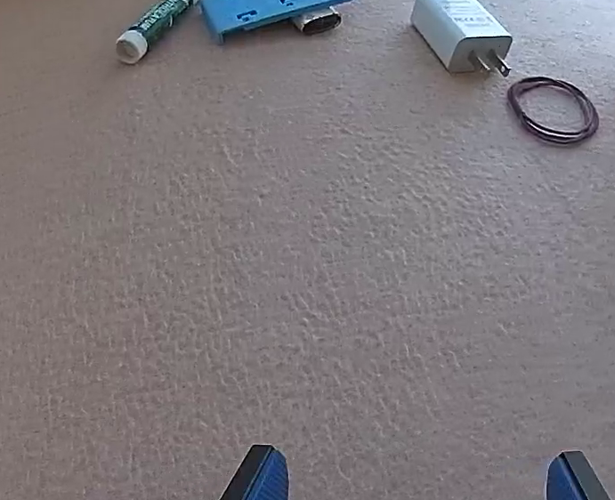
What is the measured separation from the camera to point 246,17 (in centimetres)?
26.3

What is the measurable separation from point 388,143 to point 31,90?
0.587ft

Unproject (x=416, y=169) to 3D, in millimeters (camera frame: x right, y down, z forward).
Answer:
(45, -35, 228)

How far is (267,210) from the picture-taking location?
0.690 feet

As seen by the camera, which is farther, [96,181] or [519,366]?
[96,181]

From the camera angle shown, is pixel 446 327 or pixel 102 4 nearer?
pixel 446 327

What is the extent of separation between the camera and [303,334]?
18.3 centimetres

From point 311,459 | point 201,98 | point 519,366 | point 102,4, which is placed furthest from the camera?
point 102,4

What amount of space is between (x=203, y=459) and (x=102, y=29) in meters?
0.231

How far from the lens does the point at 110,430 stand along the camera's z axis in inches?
6.35

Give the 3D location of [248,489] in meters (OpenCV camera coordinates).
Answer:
(-0.012, 0.044, 0.095)

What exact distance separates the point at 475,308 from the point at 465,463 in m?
0.058

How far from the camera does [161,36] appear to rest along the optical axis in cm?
26.8

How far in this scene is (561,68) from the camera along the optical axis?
0.934ft

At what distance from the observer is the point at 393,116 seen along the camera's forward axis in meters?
0.245

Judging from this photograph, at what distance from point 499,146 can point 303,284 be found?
0.118 metres

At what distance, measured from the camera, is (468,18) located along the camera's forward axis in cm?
26.1

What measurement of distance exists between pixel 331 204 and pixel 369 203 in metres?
0.015

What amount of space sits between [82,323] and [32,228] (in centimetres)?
5.0

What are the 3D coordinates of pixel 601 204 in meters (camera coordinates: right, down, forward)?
(0.135, -0.024, 0.228)

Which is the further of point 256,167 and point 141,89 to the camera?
point 141,89

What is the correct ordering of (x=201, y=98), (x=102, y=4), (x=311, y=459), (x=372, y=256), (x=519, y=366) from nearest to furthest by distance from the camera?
(x=311, y=459), (x=519, y=366), (x=372, y=256), (x=201, y=98), (x=102, y=4)

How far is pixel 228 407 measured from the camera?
0.168 m
